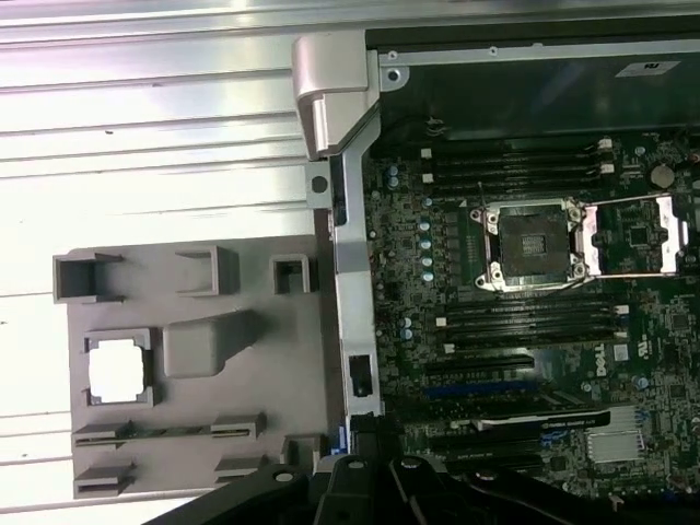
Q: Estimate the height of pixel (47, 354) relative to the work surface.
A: Its height is 0.0 centimeters.
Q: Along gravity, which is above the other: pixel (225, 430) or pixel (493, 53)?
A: It's pixel (493, 53).
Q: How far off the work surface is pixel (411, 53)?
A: Its height is 16.5 centimeters.
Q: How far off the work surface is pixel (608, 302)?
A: Its height is 1.5 centimeters.
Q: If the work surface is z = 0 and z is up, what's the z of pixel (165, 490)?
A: Its height is 0.0 centimeters.
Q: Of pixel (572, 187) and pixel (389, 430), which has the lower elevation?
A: Pixel (572, 187) is lower.
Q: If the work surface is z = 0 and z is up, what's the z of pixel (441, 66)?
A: It's 16.1 centimeters up.
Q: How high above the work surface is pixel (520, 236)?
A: It's 1.5 centimeters up.
